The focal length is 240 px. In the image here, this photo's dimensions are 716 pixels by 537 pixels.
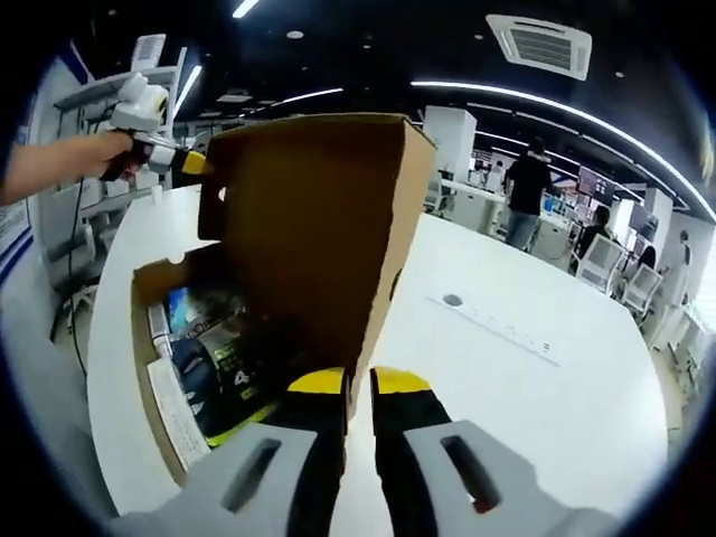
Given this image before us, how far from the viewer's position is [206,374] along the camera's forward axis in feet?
0.528

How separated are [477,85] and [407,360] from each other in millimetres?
4356

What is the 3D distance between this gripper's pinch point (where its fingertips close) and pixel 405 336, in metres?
0.211

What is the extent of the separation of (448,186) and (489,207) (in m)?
0.651

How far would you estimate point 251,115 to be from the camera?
17.289 feet

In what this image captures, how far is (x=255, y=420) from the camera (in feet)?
0.431

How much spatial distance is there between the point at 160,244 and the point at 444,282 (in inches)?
28.80

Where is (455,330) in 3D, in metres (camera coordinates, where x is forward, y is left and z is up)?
(0.344, -0.155, -0.105)

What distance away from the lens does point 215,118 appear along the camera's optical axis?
4.705 meters

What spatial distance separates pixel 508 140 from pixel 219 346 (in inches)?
275.32

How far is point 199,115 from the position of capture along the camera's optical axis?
4.363 m

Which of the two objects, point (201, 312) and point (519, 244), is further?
point (519, 244)

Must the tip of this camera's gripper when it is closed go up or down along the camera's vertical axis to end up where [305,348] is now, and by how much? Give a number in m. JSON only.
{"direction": "down", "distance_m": 0.021}

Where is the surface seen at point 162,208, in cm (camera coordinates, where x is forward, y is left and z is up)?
(77.4, 88.9, 25.4)

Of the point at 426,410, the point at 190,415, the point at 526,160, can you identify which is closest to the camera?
the point at 426,410

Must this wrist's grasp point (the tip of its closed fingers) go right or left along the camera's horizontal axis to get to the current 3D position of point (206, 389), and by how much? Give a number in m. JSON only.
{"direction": "left", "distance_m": 0.140}

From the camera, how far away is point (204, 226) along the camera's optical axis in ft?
0.951

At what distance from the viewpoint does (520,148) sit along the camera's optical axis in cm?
466.1

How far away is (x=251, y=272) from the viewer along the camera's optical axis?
262mm

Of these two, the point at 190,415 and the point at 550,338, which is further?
the point at 550,338

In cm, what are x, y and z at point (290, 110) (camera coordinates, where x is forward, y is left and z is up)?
(545.8, 194.3, 438.6)

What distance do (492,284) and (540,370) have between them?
268 mm

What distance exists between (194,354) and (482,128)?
6902mm

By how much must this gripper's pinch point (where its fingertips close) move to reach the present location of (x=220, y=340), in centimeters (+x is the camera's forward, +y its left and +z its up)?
(7.3, 15.1, -2.2)

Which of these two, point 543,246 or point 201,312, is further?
point 543,246

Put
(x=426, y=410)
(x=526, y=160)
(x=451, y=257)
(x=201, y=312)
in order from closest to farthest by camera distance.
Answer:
1. (x=426, y=410)
2. (x=201, y=312)
3. (x=451, y=257)
4. (x=526, y=160)

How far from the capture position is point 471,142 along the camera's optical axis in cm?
478.6
